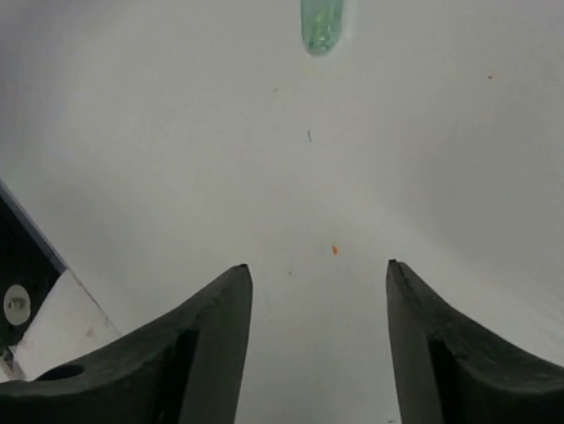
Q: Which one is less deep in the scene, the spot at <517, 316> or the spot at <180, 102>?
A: the spot at <517, 316>
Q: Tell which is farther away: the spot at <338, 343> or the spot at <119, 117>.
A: the spot at <119, 117>
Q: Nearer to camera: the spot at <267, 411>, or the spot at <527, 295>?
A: the spot at <527, 295>
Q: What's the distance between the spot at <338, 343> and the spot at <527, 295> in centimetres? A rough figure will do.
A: 10 cm
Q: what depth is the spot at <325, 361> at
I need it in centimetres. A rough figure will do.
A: 27 cm
